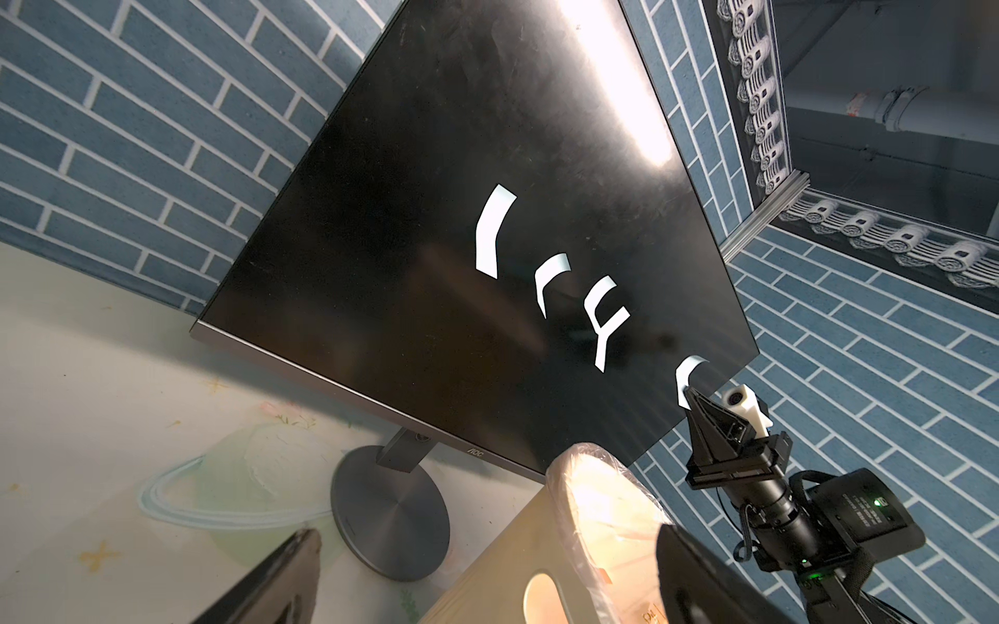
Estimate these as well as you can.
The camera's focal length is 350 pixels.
Q1. Measure the sideways offset of the black monitor at (x=476, y=274) from the jaws.
A1. 1.0 centimetres left

Q2. Let me know the depth of the black monitor at (x=476, y=274).
1) 14.8 centimetres
2) 30.6 centimetres
3) 44.0 centimetres
4) 21.3 centimetres
A2. 2

